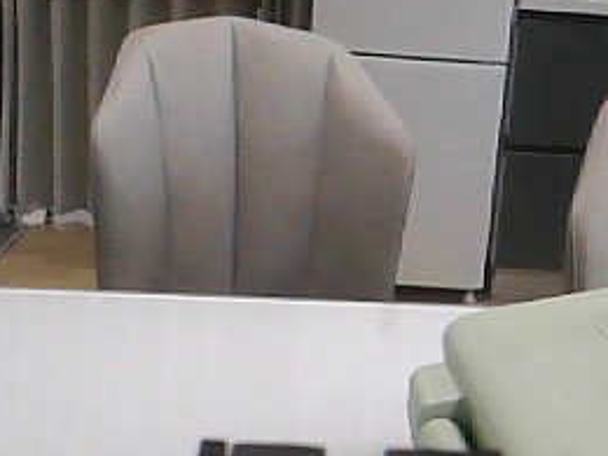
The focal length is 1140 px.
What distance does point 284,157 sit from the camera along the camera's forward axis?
1.789 meters

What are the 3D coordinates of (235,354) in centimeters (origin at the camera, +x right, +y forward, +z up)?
(-4.8, 80.6, -8.9)

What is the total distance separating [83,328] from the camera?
33.27 inches

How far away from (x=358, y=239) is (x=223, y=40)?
37.9 centimetres

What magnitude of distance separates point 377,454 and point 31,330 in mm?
302

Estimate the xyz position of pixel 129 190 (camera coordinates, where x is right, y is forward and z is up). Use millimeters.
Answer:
(-247, 1650, 53)

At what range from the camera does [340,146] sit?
1766mm

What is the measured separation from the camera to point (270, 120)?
179.0 centimetres

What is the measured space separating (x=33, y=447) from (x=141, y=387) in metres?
0.108

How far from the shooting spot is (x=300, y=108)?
178.7 centimetres

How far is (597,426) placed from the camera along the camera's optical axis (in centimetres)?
43.4

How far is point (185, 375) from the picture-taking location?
762 millimetres

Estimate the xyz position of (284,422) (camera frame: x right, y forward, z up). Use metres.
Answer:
(-0.012, 0.693, -0.118)

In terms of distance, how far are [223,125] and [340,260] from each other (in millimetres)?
277

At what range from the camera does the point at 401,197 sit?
1739mm

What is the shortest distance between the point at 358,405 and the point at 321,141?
1.087 meters

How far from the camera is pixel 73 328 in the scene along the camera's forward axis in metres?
0.844
